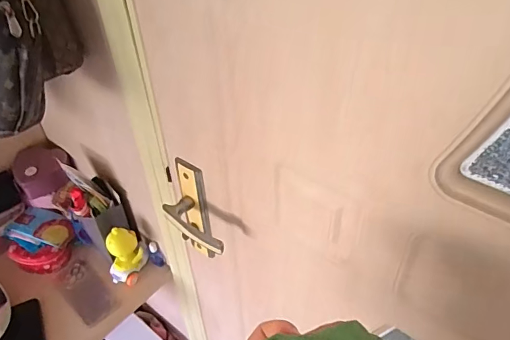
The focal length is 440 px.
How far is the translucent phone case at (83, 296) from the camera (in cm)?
86.5
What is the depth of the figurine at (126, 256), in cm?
84.9
